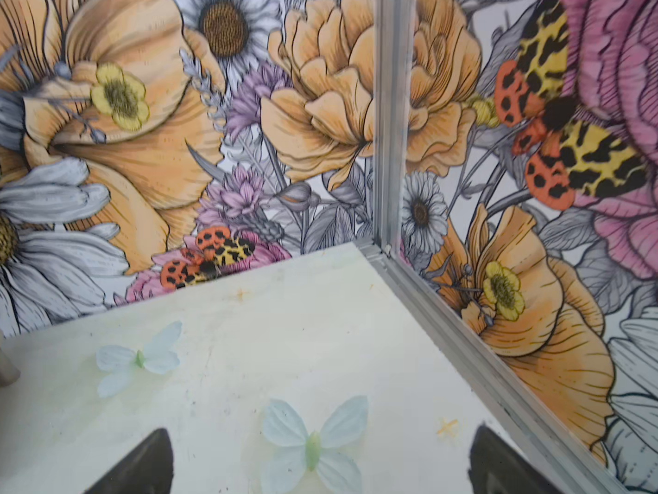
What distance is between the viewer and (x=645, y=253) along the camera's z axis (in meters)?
0.227

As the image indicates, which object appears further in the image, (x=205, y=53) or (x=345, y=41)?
(x=345, y=41)

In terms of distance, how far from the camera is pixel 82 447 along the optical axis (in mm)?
283

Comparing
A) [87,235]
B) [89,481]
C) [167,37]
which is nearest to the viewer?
[89,481]

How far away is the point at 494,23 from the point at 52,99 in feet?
1.524

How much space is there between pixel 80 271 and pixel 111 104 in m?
0.224

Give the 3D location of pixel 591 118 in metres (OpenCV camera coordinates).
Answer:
(0.196, -0.089, 0.245)

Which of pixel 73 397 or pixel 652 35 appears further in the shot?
pixel 73 397

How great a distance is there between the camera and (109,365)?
0.362 meters

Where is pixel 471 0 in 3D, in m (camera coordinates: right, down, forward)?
(0.139, -0.224, 0.324)

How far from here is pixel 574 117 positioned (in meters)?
0.255

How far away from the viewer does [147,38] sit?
0.356 meters

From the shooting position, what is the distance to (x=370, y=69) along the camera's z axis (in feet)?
1.496

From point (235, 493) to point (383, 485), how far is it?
4.81 inches

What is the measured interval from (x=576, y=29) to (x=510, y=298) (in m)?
0.230

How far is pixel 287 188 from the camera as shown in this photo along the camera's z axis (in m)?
0.493

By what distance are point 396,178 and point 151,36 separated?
1.182 feet

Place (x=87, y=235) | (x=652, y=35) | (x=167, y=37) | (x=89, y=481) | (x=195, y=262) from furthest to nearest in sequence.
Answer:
(x=195, y=262)
(x=87, y=235)
(x=167, y=37)
(x=89, y=481)
(x=652, y=35)

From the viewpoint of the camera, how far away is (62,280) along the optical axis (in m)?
0.433

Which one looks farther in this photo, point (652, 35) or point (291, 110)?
point (291, 110)

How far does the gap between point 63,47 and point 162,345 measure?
325 mm

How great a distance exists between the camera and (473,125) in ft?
1.158

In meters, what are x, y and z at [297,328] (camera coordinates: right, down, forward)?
(-0.040, 0.098, 0.390)
